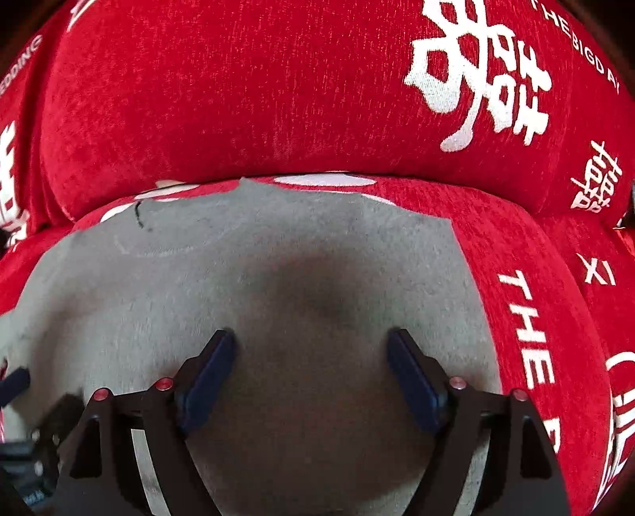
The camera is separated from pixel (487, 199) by 22 cm.
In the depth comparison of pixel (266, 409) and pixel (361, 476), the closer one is pixel (361, 476).
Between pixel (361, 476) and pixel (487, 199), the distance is 29 cm.
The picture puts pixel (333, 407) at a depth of 10 cm.
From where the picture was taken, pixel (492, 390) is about 9 cm away.
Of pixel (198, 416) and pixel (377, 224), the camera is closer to pixel (198, 416).
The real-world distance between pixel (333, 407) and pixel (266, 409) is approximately 3 cm.
